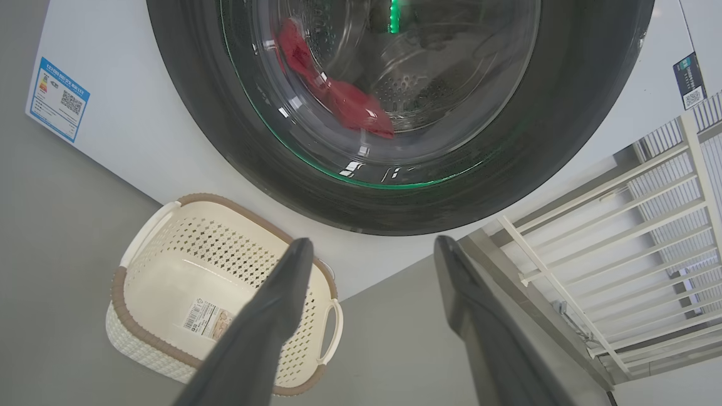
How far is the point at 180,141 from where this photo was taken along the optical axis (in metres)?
0.45

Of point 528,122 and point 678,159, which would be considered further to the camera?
point 678,159

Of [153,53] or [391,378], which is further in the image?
[391,378]

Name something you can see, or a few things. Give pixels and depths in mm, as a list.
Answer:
- door [567, 133]: 337 mm
- basket [117, 290]: 316 mm
- white railing [712, 204]: 1384 mm

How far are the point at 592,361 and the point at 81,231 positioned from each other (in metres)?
3.05

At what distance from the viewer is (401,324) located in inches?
34.68

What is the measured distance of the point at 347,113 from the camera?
0.47 meters

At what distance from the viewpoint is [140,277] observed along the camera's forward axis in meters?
0.47

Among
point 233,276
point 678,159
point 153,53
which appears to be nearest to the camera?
point 153,53

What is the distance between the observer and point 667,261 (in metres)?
1.65

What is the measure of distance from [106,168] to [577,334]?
9.149ft

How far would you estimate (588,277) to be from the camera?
1.80 m

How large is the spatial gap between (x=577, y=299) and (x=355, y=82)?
2244 millimetres

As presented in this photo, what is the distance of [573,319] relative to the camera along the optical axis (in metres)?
2.05

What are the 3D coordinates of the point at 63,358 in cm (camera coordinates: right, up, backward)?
(-36.9, -19.1, -36.3)

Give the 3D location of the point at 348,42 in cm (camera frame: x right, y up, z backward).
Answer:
(-1.7, 22.8, -44.7)

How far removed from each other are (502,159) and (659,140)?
159.0 cm

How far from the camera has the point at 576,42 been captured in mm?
299
